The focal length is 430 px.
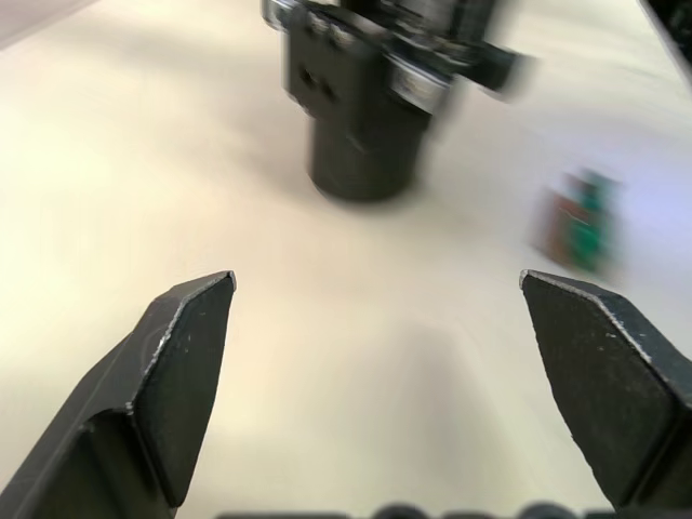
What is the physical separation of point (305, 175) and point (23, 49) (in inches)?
7.22

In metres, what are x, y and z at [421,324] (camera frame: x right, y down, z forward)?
(0.024, 0.021, 0.138)

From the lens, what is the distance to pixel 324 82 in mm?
131

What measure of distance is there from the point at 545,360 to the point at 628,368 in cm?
2.6

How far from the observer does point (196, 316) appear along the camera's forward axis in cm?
7.6

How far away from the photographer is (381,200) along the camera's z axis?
0.563 ft

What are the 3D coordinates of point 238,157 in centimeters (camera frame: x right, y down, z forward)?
(-4.6, -4.4, 18.2)

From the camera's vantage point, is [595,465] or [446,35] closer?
[595,465]

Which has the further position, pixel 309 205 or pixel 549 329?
pixel 309 205

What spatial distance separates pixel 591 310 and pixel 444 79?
8.0 cm

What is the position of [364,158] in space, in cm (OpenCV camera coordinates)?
(0.6, -3.5, 14.7)

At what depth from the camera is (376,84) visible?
0.125m

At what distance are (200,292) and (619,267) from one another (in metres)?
0.154

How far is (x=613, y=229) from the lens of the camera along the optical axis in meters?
0.173

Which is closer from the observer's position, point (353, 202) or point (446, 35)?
point (446, 35)

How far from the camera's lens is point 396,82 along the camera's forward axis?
125mm

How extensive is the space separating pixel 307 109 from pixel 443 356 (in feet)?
0.301

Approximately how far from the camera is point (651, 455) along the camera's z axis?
0.061 m

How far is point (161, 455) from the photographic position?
0.209 feet

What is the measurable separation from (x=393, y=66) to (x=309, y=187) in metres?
0.067

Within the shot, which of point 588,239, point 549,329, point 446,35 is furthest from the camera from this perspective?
point 588,239

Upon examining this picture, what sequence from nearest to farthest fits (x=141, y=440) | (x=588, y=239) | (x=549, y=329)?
(x=141, y=440)
(x=549, y=329)
(x=588, y=239)

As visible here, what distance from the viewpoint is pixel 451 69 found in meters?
0.123
